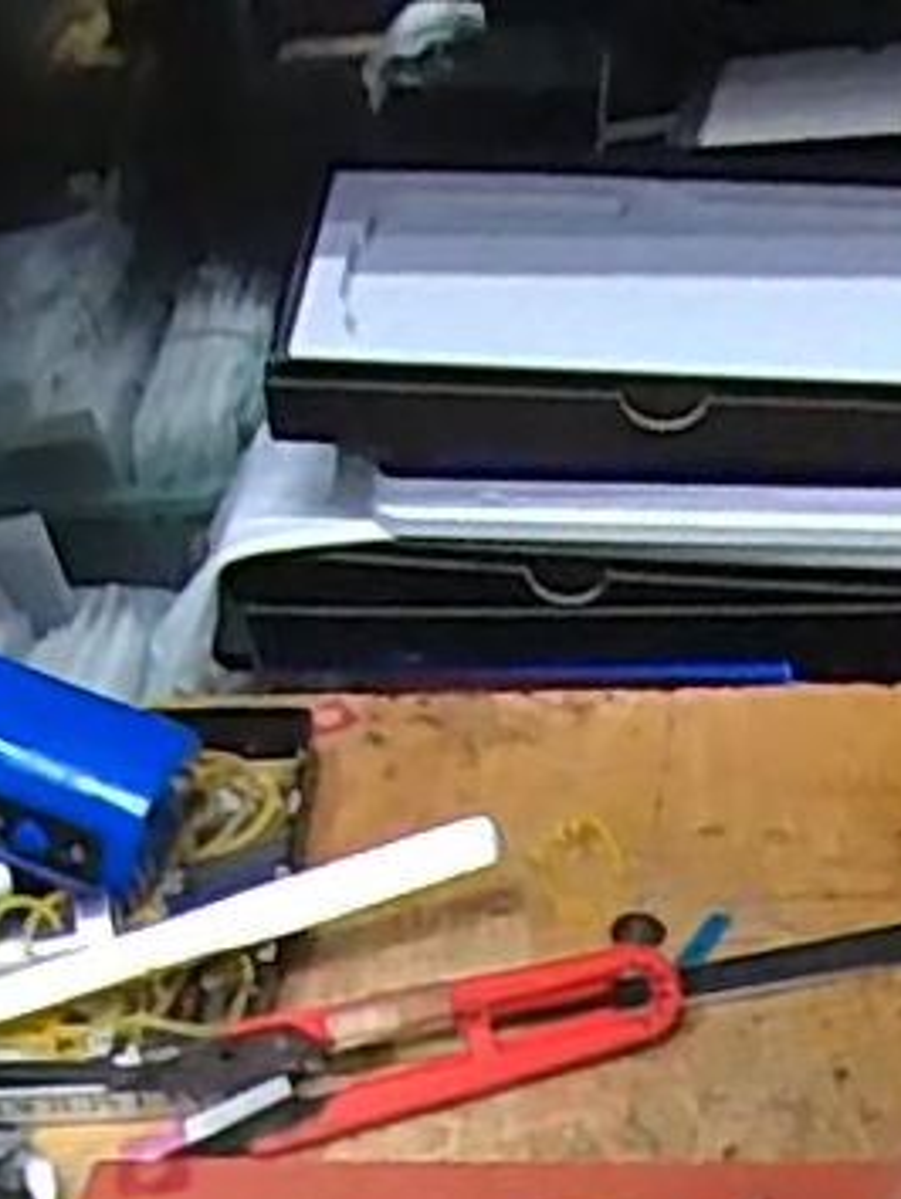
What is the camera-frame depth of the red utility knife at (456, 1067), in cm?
33.9
